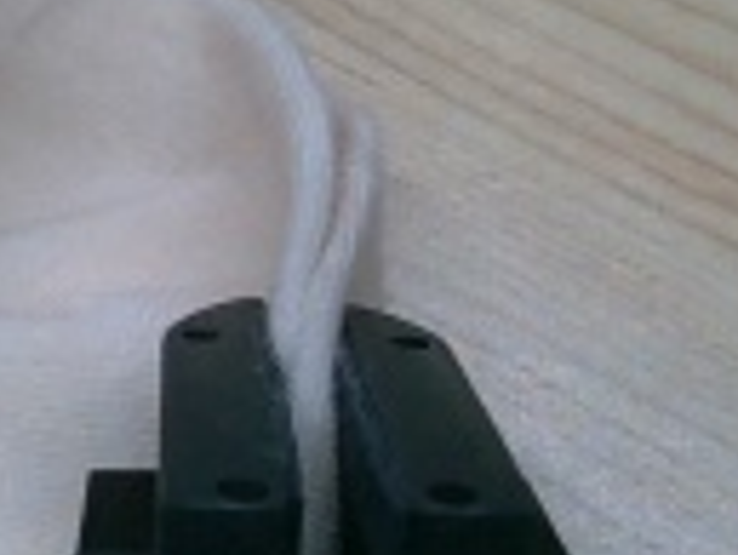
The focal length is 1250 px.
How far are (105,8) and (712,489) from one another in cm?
7.9

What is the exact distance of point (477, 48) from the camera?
146 mm

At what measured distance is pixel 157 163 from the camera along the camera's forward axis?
12.1 centimetres

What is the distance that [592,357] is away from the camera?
124 mm

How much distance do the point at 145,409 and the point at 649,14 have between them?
80mm

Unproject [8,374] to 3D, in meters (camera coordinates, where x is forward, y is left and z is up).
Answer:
(0.101, 0.030, -0.008)

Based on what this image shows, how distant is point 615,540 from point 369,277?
0.033 meters

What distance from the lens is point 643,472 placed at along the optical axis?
0.118 metres

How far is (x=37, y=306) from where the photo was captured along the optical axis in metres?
0.107

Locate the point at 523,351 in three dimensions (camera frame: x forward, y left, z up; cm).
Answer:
(12.4, -1.5, -0.7)

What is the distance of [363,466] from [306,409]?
0.015 m

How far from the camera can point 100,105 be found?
0.126 metres

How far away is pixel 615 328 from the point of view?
0.413 feet

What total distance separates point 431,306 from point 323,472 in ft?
0.118

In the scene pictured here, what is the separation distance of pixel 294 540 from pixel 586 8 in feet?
0.308

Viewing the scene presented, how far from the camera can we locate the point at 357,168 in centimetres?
12.4

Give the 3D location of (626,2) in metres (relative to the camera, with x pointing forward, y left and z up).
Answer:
(0.150, -0.029, 0.031)

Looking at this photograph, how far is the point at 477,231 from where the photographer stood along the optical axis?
0.434 ft
